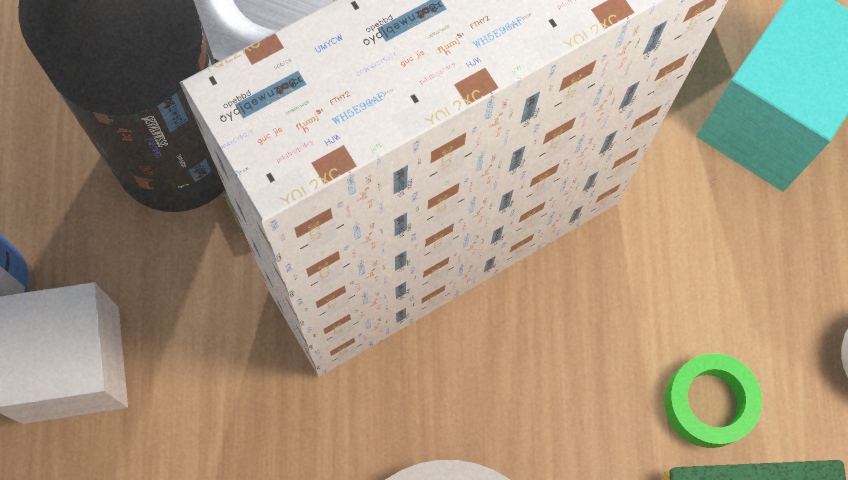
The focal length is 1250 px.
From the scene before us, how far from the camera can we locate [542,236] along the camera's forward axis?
691 millimetres

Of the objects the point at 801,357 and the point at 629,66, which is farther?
the point at 801,357

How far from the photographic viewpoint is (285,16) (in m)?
0.754

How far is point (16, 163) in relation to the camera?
729 millimetres

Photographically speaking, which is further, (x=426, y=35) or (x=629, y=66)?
(x=629, y=66)

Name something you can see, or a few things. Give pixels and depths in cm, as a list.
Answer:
- block (60, 354): 63.9 cm

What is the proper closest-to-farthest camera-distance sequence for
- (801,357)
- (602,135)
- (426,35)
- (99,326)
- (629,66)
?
(426,35) → (629,66) → (602,135) → (99,326) → (801,357)

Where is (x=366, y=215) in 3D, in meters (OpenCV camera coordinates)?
(-0.022, -0.009, 0.471)

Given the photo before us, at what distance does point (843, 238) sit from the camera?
0.725 metres

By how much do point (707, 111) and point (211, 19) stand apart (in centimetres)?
30.1

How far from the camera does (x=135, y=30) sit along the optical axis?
529mm

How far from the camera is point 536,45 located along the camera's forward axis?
431 millimetres

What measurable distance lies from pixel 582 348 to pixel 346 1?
32.7 cm

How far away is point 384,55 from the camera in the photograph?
0.429 m

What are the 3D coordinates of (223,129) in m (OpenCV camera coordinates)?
(-0.068, -0.037, 0.421)

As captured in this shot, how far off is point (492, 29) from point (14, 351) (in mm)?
338

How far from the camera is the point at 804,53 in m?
0.664

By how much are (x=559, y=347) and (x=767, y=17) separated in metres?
0.246
